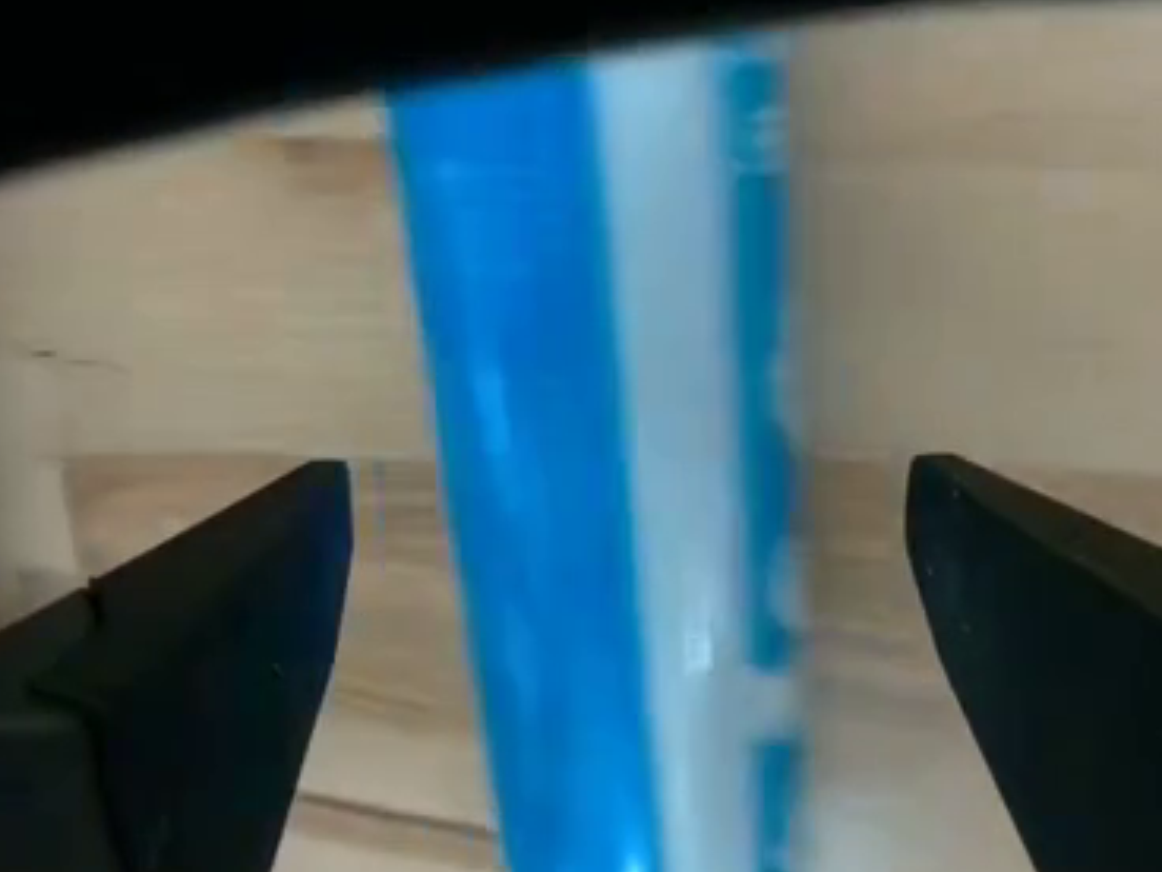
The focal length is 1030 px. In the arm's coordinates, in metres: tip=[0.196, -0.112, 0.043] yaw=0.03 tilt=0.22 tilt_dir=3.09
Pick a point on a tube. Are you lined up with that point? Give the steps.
Tube: pixel (585, 390)
Going straight down, the gripper lands at: (658, 441)
Error right in the picture ~ -0.009 m
Error up in the picture ~ 0.005 m
Picture right, in the arm's axes = (cos(yaw), sin(yaw)) = (cos(0.03), sin(0.03)) = (1.000, 0.030)
Picture up, in the arm's axes = (-sin(yaw), cos(yaw)) = (-0.030, 1.000)
Move = error right * picture right + error up * picture up = -0.009 * (1.000, 0.030) + 0.005 * (-0.030, 1.000) = (-0.009, 0.005) m
Goal = tip + move = (0.196, -0.112) + (-0.009, 0.005) = (0.187, -0.107) m
Length of the move = sqrt((-0.009)**2 + 0.005**2) = 0.010 m
Lined up (within 0.02 m)? 0.010 < 0.02, so yes
